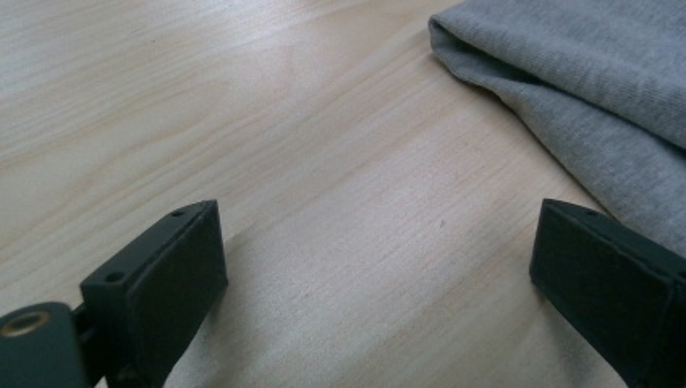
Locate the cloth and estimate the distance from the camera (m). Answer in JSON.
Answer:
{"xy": [583, 89], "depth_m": 0.105}

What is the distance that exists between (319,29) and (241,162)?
0.235ft

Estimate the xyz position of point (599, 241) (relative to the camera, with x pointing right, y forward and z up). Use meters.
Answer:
(0.050, 0.068, -0.009)

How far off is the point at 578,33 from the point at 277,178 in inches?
4.54

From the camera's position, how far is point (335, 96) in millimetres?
133

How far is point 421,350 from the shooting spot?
92 mm

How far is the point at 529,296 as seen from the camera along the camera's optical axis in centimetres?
9.8

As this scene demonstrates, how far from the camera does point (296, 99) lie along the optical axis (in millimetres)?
132

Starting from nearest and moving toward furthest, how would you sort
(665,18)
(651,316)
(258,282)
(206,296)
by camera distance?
(651,316)
(206,296)
(258,282)
(665,18)

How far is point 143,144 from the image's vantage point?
0.122 metres

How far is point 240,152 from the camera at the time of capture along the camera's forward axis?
0.121 meters

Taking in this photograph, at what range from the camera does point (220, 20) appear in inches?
6.02

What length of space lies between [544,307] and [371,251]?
0.050 m

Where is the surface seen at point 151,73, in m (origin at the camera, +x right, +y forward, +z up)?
(-0.076, 0.138, 0.048)

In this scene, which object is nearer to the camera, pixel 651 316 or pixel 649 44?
pixel 651 316

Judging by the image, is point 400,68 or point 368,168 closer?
point 368,168

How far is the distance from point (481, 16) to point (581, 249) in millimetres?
94

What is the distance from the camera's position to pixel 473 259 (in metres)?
0.103
